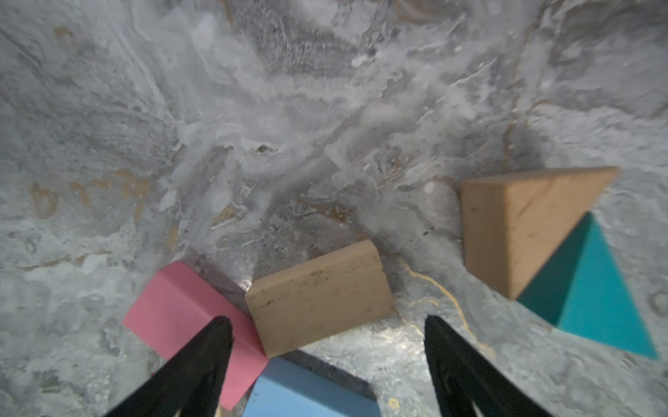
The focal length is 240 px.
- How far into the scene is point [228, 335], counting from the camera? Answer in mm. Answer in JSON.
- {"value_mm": 97}
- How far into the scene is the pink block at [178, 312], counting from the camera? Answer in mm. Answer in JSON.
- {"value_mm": 101}
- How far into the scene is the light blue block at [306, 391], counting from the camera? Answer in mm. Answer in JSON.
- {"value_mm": 109}
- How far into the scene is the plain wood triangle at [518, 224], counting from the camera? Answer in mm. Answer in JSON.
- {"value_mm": 86}
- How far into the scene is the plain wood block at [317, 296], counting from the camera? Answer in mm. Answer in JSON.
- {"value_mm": 102}
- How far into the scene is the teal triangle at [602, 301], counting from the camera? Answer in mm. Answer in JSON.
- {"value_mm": 89}
